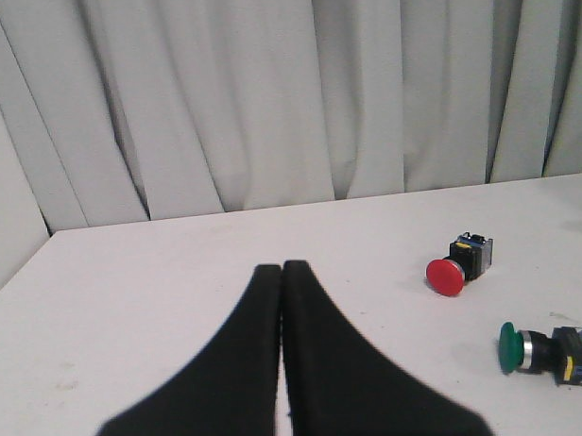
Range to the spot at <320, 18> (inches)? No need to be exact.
Around 24 inches.
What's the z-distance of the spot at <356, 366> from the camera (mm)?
Around 75 millimeters.
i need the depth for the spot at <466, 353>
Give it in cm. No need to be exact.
Around 42 centimeters.
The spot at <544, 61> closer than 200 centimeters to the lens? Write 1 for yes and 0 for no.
1
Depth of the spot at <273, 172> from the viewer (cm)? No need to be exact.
Around 69 centimeters.
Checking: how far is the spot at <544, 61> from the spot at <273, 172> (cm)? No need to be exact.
Around 40 centimeters.
